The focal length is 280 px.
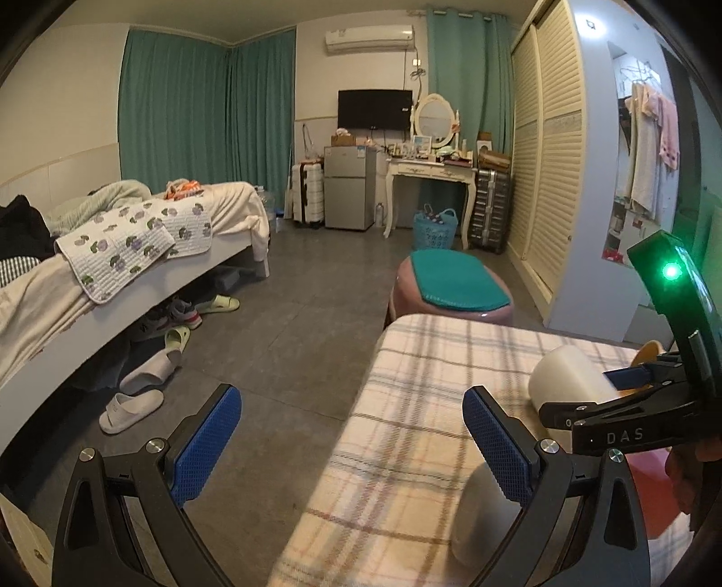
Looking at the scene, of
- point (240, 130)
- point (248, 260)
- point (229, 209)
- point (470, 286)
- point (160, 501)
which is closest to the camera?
point (160, 501)

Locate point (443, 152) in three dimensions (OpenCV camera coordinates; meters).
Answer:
(0.819, -1.374, 2.062)

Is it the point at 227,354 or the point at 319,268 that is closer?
the point at 227,354

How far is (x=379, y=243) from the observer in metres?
2.312

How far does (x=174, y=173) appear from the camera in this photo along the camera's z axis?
88.28 inches

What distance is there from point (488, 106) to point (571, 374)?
282.9 cm

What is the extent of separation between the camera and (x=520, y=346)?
0.297 metres

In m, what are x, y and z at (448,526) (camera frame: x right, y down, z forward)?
(0.065, 0.145, 0.135)

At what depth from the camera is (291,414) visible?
0.827 metres

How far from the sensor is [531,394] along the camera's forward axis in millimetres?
209

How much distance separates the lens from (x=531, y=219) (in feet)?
5.310

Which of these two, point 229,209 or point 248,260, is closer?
point 229,209

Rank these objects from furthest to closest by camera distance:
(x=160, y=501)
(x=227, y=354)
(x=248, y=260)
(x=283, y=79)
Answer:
(x=283, y=79)
(x=248, y=260)
(x=227, y=354)
(x=160, y=501)

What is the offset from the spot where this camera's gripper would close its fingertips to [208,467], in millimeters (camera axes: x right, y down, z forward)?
(-48, 19, -56)

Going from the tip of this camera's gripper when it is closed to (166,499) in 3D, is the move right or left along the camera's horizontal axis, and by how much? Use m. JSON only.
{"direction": "left", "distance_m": 0.044}

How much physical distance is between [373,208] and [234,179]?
1.940 m

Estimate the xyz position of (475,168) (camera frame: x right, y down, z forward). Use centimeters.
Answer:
(112.7, -127.4, 209.0)

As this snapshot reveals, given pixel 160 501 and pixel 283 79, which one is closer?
pixel 160 501

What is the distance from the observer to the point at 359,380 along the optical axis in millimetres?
965

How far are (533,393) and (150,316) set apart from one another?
4.777 ft

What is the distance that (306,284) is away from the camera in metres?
1.616

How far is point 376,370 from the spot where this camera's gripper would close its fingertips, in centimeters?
14.7

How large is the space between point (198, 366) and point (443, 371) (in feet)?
3.309

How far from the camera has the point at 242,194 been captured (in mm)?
1285

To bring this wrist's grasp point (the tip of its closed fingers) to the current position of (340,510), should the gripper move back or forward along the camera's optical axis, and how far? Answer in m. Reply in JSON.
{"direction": "forward", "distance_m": 0.020}

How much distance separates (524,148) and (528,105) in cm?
38.9

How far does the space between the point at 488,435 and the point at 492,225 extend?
2.432 meters
